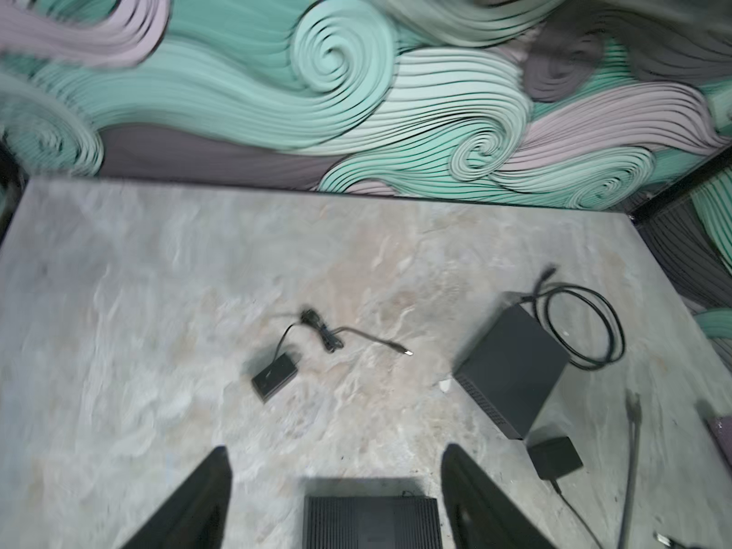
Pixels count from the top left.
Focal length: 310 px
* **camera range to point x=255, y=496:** 306 mm.
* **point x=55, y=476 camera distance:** 260 mm.
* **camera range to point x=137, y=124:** 398 mm.
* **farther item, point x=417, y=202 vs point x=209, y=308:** Point x=417, y=202.
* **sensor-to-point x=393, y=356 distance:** 427 mm.
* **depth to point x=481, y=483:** 76 mm.
